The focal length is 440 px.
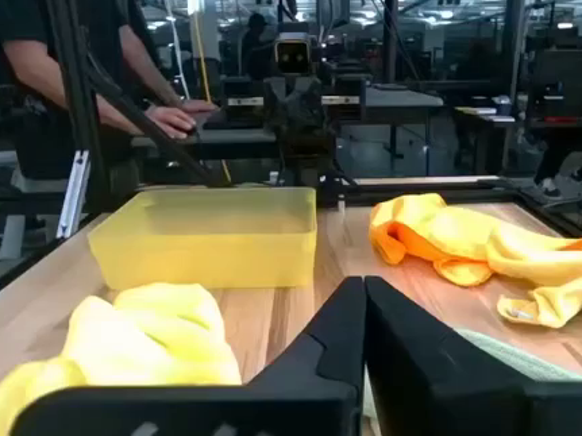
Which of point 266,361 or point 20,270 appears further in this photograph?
point 20,270

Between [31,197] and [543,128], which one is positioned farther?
[543,128]

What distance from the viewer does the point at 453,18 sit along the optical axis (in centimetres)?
370.6

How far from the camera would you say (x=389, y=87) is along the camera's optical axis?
142.2 centimetres

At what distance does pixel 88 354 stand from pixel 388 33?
56.89 inches

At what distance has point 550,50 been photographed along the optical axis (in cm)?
219.0

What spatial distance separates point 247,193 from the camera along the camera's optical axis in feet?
2.158

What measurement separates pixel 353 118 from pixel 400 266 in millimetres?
208

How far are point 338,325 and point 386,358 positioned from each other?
1.1 cm

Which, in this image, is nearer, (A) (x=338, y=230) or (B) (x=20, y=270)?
(B) (x=20, y=270)

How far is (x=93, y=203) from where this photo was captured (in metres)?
0.782

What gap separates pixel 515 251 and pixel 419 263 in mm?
116

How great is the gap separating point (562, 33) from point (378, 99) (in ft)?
6.076

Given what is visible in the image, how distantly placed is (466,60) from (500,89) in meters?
0.399

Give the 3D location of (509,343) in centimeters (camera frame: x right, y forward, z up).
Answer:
(20.3, 38.8, -11.7)

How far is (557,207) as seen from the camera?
653mm

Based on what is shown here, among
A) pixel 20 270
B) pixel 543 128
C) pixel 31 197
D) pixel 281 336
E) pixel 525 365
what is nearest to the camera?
pixel 525 365

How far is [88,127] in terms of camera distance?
731 mm

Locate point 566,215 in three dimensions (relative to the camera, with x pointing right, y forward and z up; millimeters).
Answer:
(431, 648, 4)

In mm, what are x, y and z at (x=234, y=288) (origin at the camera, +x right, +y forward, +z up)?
(-65, 515, -82)

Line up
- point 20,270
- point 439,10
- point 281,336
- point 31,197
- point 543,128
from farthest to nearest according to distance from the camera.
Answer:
point 439,10
point 543,128
point 31,197
point 20,270
point 281,336

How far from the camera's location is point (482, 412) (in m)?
0.042

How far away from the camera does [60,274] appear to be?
564mm
